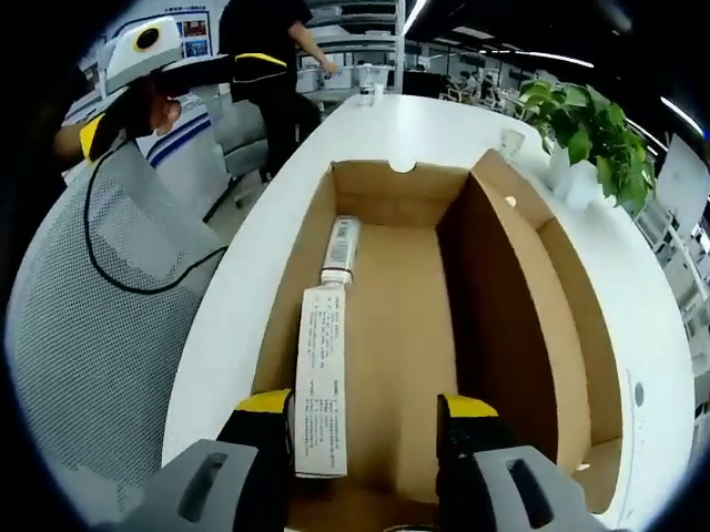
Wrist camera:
From where the picture was taken, pixel (409, 136) is about 51cm away.
The actual distance between pixel (483, 348) and pixel (343, 202) is close to 21cm.
Looking at pixel (483, 348) and pixel (365, 150), the camera sits closer to pixel (483, 348).
Pixel (343, 202) appears at a camera distance of 26cm.
Measured point to point, pixel (343, 386) and pixel (371, 134) are 60cm apart.
A string stretched from pixel (365, 150) to pixel (296, 163) would measure 15cm.
